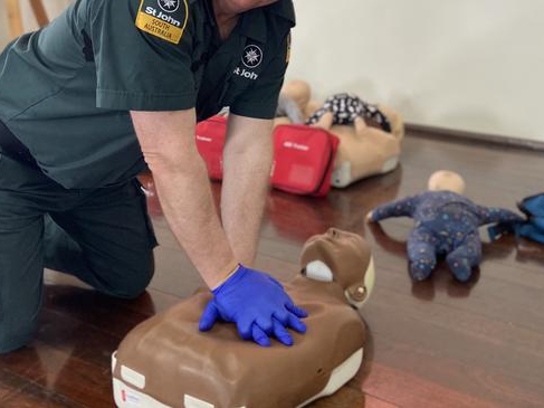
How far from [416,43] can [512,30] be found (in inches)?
16.8

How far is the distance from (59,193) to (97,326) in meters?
0.29

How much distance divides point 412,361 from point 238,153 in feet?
1.67

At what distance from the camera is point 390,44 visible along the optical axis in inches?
120

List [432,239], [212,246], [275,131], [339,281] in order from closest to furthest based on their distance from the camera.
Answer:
[212,246]
[339,281]
[432,239]
[275,131]

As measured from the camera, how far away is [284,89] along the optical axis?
265cm

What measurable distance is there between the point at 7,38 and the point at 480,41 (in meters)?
2.72

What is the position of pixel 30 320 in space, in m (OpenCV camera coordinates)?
(-0.45, 0.22, 1.26)

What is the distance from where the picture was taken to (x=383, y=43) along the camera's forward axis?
306 centimetres

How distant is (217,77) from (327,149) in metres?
1.03

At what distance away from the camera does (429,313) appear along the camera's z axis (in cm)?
142

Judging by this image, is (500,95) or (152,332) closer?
(152,332)

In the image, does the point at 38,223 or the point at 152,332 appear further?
the point at 38,223

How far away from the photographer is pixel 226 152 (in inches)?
49.1

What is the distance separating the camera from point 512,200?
215cm

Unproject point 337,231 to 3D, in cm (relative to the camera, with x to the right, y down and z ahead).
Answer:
(14, 6, 137)

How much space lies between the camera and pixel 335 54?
127 inches

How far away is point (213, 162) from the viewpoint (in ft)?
7.40

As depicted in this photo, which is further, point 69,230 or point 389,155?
point 389,155

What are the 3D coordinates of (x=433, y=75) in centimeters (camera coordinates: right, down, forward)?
(73, -58, 296)

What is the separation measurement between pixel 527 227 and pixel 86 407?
130 centimetres

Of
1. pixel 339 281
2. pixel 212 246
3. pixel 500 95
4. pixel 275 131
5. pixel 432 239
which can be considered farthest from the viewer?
pixel 500 95

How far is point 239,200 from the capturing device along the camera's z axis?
1.23m
